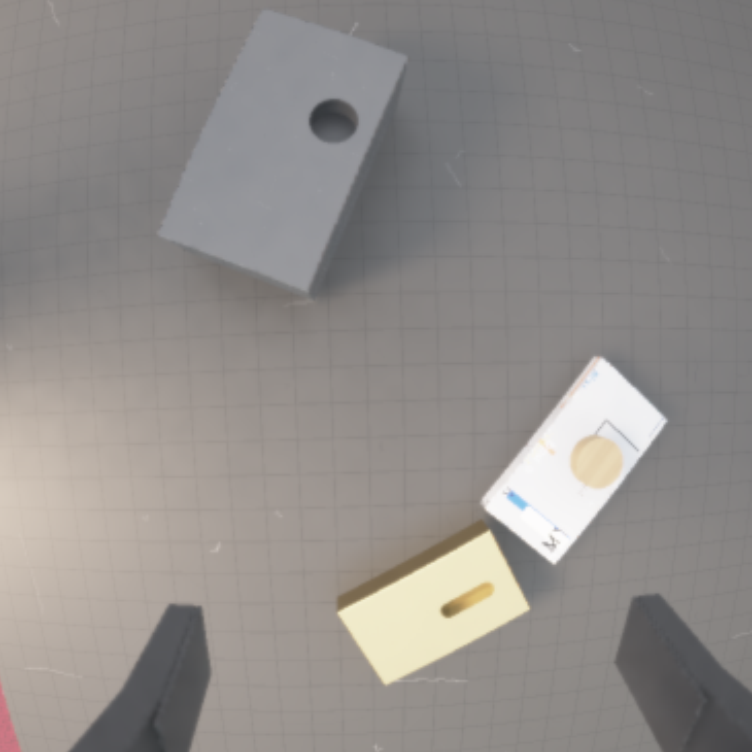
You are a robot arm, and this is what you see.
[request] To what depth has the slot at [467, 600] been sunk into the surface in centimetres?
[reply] About 0.8 centimetres.
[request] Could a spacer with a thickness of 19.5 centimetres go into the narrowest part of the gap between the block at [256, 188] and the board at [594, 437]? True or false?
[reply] False.
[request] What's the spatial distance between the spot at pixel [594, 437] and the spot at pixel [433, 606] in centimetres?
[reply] About 8.9 centimetres.
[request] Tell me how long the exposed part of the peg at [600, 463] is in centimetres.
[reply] About 0.8 centimetres.
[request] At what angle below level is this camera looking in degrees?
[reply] About 85 deg.
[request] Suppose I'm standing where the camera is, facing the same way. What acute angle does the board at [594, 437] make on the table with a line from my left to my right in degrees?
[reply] About 51 deg.
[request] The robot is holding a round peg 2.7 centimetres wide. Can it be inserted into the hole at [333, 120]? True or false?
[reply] False.
